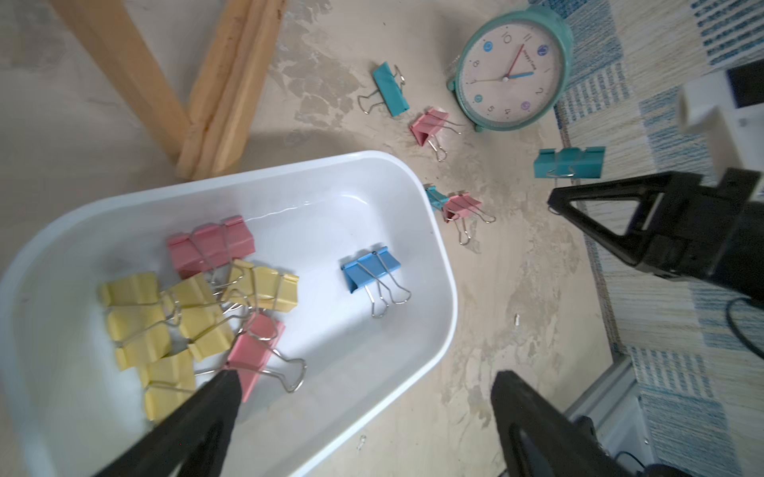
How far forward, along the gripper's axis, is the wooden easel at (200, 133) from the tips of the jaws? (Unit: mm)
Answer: 108 mm.
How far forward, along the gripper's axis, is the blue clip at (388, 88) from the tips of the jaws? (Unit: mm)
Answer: 267 mm.
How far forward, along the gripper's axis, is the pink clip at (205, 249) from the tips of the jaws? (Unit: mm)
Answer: 97 mm.
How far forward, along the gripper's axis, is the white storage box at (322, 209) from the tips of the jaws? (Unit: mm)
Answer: 163 mm.
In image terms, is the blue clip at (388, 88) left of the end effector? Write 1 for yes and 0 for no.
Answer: 0
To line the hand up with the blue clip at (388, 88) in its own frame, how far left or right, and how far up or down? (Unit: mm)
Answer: Right 21 mm; up 87 mm.
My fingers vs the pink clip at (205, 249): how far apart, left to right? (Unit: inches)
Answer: Left 4.4 in.
